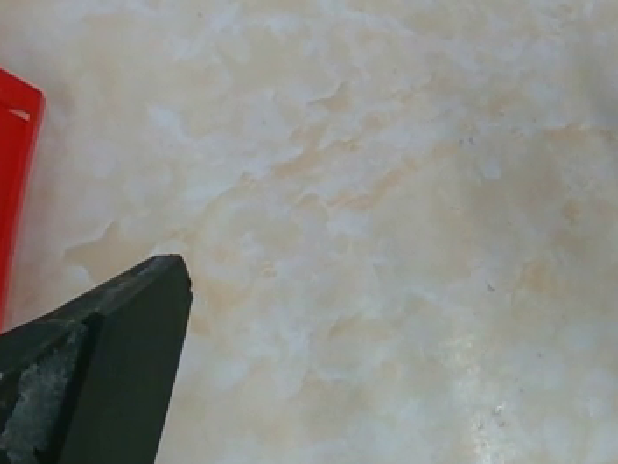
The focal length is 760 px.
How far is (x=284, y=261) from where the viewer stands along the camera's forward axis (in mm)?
405

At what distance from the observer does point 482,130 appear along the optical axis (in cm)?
44.5

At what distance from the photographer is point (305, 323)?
40.0 cm

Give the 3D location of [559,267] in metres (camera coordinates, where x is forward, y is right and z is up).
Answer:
(0.431, 0.147, -0.021)

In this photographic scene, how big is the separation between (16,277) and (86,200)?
4.9cm

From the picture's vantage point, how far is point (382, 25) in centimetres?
45.0

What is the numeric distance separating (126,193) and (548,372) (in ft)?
0.810

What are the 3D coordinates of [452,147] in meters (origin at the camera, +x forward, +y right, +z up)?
(0.438, 0.085, 0.050)

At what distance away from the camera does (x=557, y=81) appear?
0.463m

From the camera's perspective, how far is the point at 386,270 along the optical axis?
0.414 m

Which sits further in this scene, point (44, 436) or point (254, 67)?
point (254, 67)

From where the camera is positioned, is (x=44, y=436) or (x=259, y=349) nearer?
(x=44, y=436)

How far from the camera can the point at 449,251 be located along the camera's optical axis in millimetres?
422

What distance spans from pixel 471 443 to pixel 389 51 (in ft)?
0.748

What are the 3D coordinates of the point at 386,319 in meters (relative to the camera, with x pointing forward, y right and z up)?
(0.407, 0.042, -0.047)

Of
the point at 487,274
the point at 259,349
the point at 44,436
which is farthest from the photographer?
the point at 487,274

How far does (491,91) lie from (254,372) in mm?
217

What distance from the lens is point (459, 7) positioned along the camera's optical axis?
46.4 cm

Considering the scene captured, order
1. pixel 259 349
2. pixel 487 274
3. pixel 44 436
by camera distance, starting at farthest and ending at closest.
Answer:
pixel 487 274 > pixel 259 349 > pixel 44 436

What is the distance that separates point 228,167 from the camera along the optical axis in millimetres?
413

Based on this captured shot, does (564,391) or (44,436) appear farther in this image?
(564,391)

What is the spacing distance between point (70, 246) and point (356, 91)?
0.175m

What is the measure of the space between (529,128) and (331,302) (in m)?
0.164
